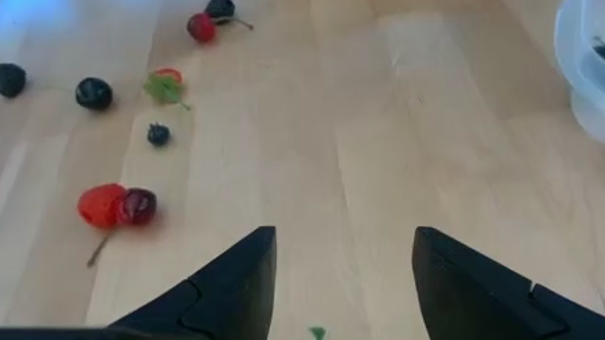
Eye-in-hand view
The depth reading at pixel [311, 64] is 12.5 inches.
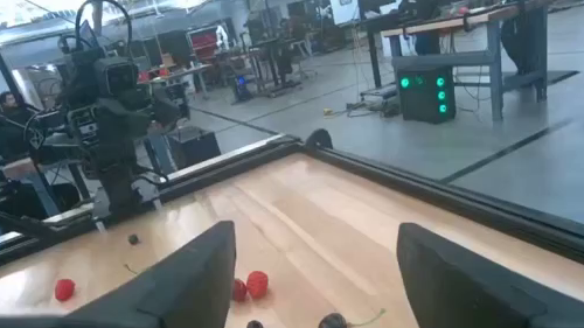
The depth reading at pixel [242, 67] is 181.5 inches.
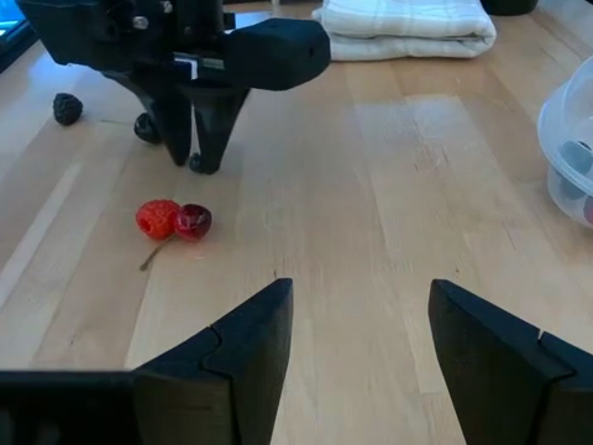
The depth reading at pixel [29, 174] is 12.6 inches.
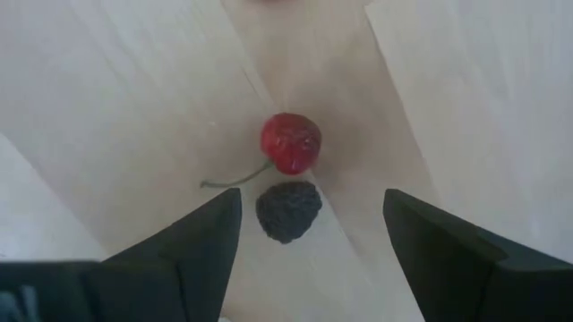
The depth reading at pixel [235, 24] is 4.3 inches.
